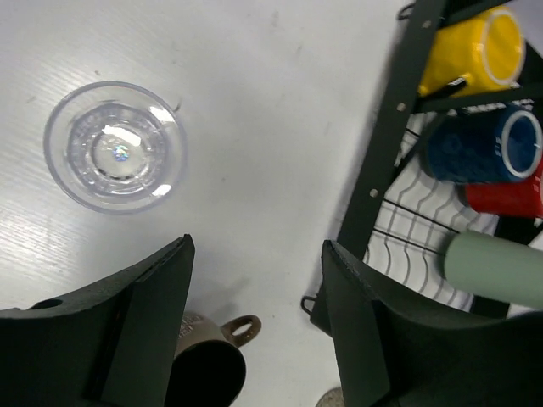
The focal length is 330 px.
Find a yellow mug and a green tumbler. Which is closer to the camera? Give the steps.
Yellow mug: pixel (478, 52), depth ≈ 30.9 cm
Green tumbler: pixel (487, 266), depth ≈ 40.2 cm
Compare the depths: 30.9 < 40.2
Closer: yellow mug
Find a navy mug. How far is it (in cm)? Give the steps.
Location: (489, 147)
Edges: (482, 113), (485, 182)
Size in pixels = sqrt((485 - 482)^2 + (182 - 113)^2) = 69 px
True size ≈ 7.7 cm
Distance from the camera = focal length * true size / size in pixels = 330 * 7.7 / 69 = 36.8 cm
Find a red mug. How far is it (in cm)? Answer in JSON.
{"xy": [517, 198], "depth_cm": 39.7}
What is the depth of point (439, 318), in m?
0.064
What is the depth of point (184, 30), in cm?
30.2
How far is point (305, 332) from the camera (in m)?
0.394
